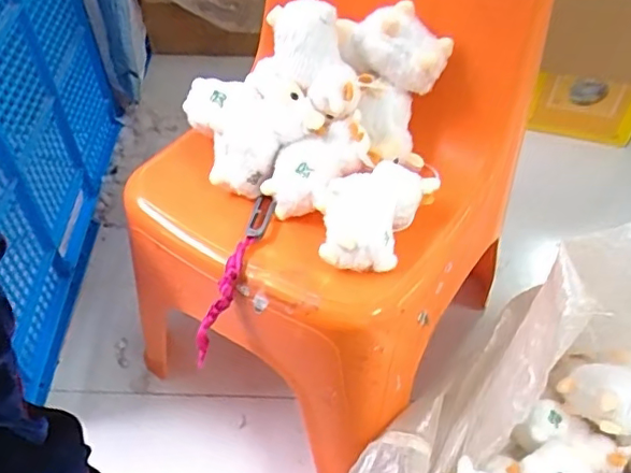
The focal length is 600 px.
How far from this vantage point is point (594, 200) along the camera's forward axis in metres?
1.111

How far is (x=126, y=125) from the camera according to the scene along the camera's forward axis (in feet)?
3.646

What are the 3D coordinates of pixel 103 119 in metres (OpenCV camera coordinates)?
(-0.375, -0.206, 1.046)

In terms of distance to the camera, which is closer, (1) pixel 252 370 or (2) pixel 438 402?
(2) pixel 438 402

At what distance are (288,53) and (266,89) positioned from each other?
50 millimetres

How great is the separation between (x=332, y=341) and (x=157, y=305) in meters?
0.271

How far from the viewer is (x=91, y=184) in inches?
39.07

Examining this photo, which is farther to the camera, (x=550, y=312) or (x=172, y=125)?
(x=172, y=125)

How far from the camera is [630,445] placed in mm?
642

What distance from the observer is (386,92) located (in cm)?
62.4

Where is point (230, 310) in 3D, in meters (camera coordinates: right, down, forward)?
(-0.081, 0.070, 0.571)

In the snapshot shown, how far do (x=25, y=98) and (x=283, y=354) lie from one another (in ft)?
1.693

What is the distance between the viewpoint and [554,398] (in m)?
0.688

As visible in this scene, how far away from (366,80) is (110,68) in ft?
1.978

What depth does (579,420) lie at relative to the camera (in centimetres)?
67.6

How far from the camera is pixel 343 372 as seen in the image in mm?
558

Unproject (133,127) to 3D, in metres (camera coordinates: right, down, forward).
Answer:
(-0.343, -0.206, 1.120)

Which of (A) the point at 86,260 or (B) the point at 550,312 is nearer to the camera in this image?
(B) the point at 550,312

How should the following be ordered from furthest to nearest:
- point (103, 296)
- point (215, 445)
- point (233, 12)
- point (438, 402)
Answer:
1. point (233, 12)
2. point (103, 296)
3. point (215, 445)
4. point (438, 402)

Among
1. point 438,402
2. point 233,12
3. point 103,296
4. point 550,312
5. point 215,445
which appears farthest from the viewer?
point 233,12

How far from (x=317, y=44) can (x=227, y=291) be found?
0.254m

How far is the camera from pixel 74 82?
35.72 inches

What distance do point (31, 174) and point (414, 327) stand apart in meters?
0.566
